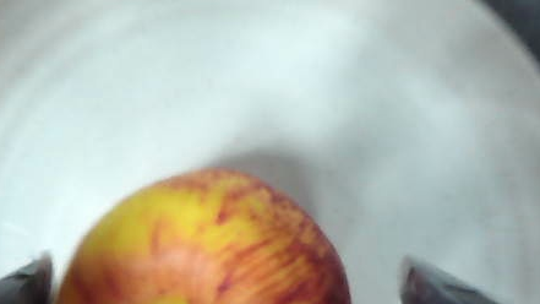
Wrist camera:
- Which way should the gripper move sideways to get away from the plate seen at [278, 44], left or right?
- Left.
- If the gripper has to get away from the plate seen at [278, 44], which way should it move vertically in the image, down or up?
- Down.
- Can you tell me whether moving the gripper 1 in forward would bring its fingertips beyond the plate seen at [278, 44]? Write 1 for yes and 0 for no.
- 0
